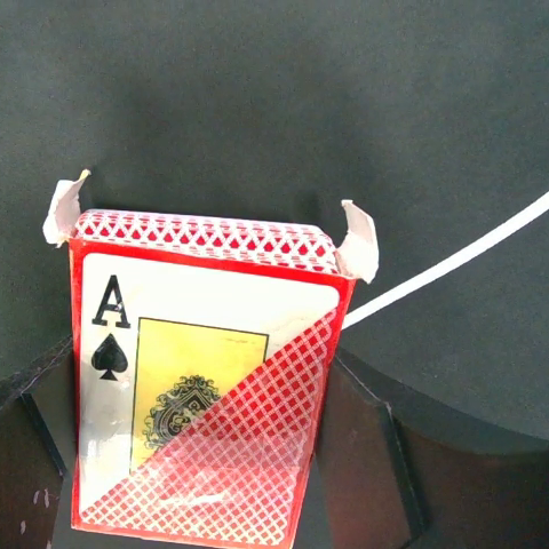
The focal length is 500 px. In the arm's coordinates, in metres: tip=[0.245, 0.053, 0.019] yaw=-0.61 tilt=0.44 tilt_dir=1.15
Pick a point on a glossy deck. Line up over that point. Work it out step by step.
Glossy deck: pixel (206, 378)
Going straight down, the gripper lands at: (199, 342)
Offset right in the image ≈ 0.004 m
Offset up in the image ≈ 0.008 m (measured parallel to the ground, though from here the point appears below the landing spot)
Image right, in the arm's axes = (cos(yaw), sin(yaw)) = (cos(-0.61), sin(-0.61)) = (0.820, -0.573)
Image up, in the arm's axes = (-sin(yaw), cos(yaw)) = (0.573, 0.820)
Move = offset right * image right + offset up * image up = 0.004 * (0.820, -0.573) + 0.008 * (0.573, 0.820) = (0.008, 0.004) m
Goal = tip + move = (0.245, 0.053) + (0.008, 0.004) = (0.253, 0.057) m
Length of the move = sqrt(0.008^2 + 0.004^2) = 0.009 m
Lined up already (within 0.02 m)? 0.009 < 0.02, so yes
